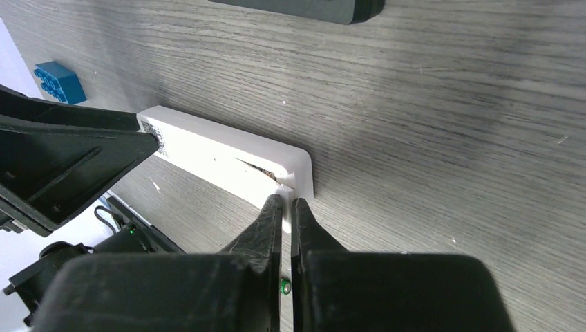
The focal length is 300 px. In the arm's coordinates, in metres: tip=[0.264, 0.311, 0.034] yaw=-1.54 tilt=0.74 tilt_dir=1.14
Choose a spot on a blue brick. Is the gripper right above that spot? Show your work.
Blue brick: at (61, 86)
Going straight down, the gripper lands at: (311, 183)
Error right in the image ≈ -0.316 m
Error up in the image ≈ -0.005 m (measured parallel to the ground, though from here the point appears above the landing spot)
Image right, in the arm's axes = (cos(yaw), sin(yaw)) = (cos(-1.54), sin(-1.54)) = (0.031, -1.000)
Image up, in the arm's axes = (-sin(yaw), cos(yaw)) = (1.000, 0.031)
Move = error right × image right + error up × image up = -0.316 × (0.031, -1.000) + (-0.005) × (1.000, 0.031) = (-0.015, 0.316) m
Goal = tip + move = (0.264, 0.311) + (-0.015, 0.316) = (0.249, 0.627) m
Distance to move = √((-0.015)² + 0.316²) = 0.316 m
Lined up (within 0.02 m)? 0.316 ≥ 0.02, so no
